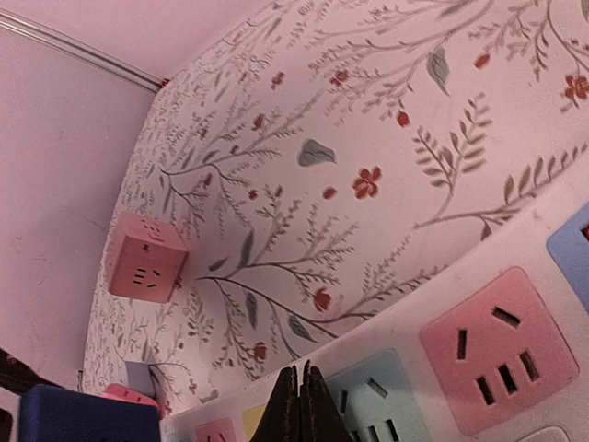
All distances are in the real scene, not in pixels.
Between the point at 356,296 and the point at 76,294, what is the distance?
0.720m

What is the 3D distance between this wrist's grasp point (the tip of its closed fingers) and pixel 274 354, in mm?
71

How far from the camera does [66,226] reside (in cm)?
57.3

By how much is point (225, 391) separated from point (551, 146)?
0.715ft

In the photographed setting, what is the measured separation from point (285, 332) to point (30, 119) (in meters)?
0.715

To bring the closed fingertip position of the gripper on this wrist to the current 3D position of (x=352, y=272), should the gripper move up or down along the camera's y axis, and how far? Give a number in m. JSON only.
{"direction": "up", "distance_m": 0.028}

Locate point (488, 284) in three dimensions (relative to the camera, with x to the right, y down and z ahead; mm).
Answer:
(51, 18, 71)

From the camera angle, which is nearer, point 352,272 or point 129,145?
point 352,272

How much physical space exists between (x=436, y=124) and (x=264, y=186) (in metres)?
0.118

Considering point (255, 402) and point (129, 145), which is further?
point (129, 145)

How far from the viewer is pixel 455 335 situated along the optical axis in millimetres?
73

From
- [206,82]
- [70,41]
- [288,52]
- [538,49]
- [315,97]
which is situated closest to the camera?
[538,49]

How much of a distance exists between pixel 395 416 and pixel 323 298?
0.077 m

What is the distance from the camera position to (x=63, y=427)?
0.253 feet

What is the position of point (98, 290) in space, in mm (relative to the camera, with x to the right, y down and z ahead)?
(-405, 146, 543)

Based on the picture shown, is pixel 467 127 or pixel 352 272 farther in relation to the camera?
pixel 352 272

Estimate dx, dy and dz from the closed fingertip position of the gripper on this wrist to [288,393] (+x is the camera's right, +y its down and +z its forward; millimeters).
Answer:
(-3, -6, -19)

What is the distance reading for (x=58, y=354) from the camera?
556mm

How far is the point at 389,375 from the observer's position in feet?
0.264

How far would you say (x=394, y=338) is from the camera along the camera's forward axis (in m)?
0.084

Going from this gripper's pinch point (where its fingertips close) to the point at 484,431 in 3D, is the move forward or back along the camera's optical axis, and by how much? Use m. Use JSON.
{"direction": "back", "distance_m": 0.036}

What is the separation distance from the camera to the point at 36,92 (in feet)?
1.592

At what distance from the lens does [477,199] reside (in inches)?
4.22

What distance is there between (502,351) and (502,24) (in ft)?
0.479

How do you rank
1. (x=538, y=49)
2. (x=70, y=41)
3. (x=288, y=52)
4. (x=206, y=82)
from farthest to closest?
1. (x=70, y=41)
2. (x=206, y=82)
3. (x=288, y=52)
4. (x=538, y=49)

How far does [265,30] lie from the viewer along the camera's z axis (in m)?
0.296

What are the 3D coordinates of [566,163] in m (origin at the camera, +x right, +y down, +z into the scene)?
(0.098, -0.020, 0.083)
